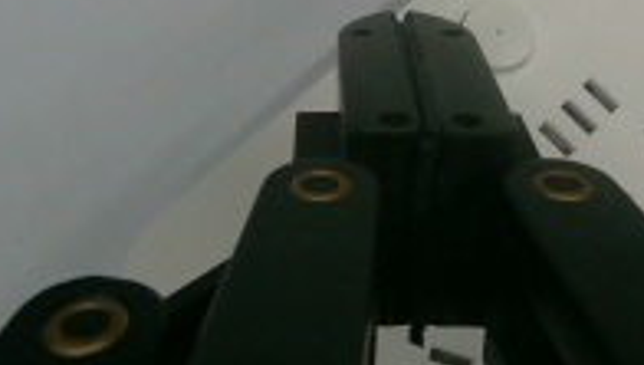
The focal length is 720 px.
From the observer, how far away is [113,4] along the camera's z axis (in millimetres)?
170

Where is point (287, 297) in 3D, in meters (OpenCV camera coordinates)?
(-0.003, 0.010, 0.062)

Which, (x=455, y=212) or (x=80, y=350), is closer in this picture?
(x=80, y=350)

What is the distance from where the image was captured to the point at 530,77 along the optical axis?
135 mm

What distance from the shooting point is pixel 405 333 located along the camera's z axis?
126 mm

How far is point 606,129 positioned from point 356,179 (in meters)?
0.075

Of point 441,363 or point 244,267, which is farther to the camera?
point 441,363

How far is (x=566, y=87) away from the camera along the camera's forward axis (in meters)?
0.134

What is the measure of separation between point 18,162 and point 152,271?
2.32 inches

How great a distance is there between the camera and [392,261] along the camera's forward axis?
8.6 centimetres

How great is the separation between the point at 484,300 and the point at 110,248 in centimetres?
10.0

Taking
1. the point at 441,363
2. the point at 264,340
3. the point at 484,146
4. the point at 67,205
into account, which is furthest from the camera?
the point at 67,205

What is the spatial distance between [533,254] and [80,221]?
0.117 m

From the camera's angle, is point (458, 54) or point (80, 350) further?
point (458, 54)

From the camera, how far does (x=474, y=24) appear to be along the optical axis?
0.134 m

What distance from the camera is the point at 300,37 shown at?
168 millimetres

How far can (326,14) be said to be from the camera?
16.9cm

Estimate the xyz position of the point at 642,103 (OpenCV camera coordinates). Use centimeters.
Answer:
(6.2, -1.5, 13.4)

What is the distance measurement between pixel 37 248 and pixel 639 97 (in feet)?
0.424

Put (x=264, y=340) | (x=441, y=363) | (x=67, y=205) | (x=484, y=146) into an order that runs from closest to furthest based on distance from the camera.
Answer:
(x=264, y=340) → (x=484, y=146) → (x=441, y=363) → (x=67, y=205)

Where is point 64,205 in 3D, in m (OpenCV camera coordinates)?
(-0.057, 0.005, 0.162)

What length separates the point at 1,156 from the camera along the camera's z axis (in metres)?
0.164

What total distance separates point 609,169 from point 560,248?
72mm
